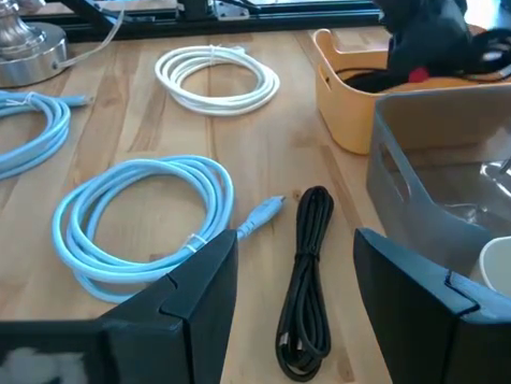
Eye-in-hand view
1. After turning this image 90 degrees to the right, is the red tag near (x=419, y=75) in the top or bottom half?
bottom
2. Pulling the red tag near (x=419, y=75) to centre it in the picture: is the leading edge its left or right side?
left
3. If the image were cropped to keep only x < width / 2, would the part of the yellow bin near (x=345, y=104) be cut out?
yes
